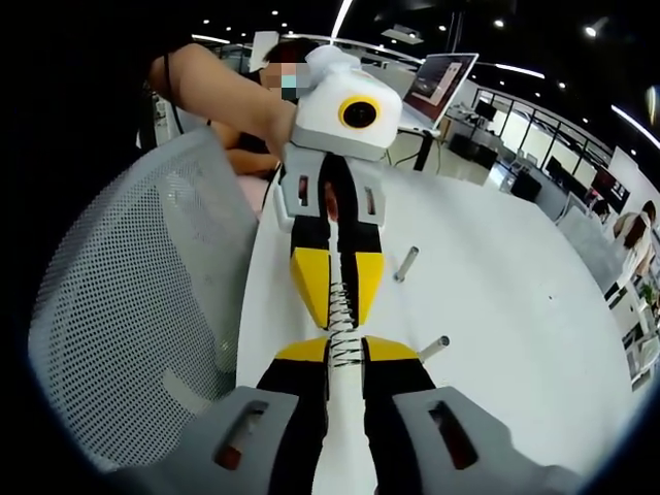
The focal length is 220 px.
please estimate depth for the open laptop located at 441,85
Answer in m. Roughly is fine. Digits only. 0.41
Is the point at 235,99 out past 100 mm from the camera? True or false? true
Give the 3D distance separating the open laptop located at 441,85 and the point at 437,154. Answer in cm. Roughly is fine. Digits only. 392
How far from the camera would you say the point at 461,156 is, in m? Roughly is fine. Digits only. 3.95
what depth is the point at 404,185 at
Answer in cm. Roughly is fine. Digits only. 53
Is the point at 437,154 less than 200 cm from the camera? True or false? false
